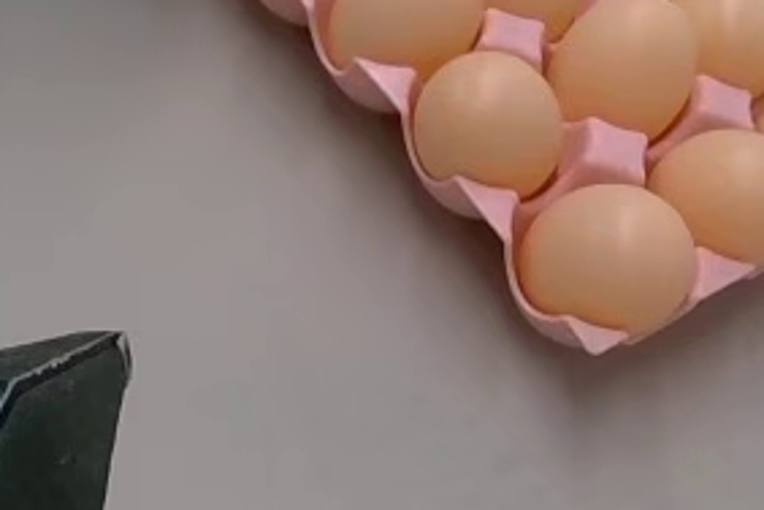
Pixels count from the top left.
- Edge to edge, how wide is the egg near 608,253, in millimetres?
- About 42 mm across.
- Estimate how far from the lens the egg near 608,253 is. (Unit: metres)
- It's about 0.251 m away.
